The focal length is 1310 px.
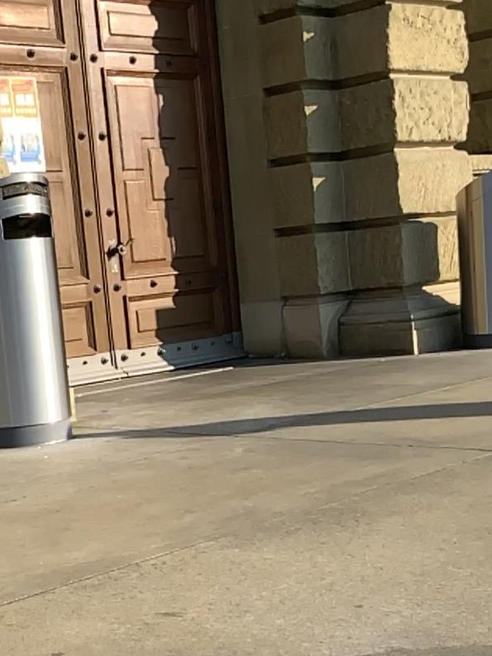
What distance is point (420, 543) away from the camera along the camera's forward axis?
3638mm

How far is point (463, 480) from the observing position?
4.47m

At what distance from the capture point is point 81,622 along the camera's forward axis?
3.04 metres

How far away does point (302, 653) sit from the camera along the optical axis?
8.97 feet

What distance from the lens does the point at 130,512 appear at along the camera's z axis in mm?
4165

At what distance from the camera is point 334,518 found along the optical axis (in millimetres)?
3989
